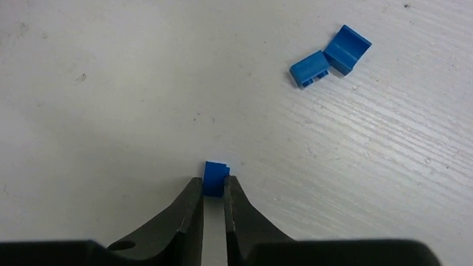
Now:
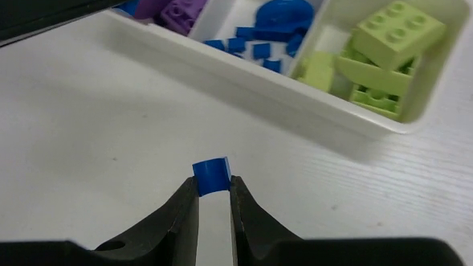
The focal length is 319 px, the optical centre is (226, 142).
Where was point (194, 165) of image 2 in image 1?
moved
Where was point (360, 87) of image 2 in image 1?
out of view
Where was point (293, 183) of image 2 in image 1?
out of view
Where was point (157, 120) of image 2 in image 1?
out of view
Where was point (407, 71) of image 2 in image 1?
out of view
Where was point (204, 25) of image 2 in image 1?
out of view
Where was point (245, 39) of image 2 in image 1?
out of view
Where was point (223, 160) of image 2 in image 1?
moved
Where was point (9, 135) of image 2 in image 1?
out of view
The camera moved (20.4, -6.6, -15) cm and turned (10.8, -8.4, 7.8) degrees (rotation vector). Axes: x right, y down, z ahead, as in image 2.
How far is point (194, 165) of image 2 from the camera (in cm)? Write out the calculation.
Same point in image 1: it moved, so can't triangulate
Estimated depth ≈ 15.0 cm
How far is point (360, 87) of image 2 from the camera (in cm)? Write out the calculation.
Same point in image 1: out of view, so can't triangulate
Estimated depth ≈ 22.5 cm
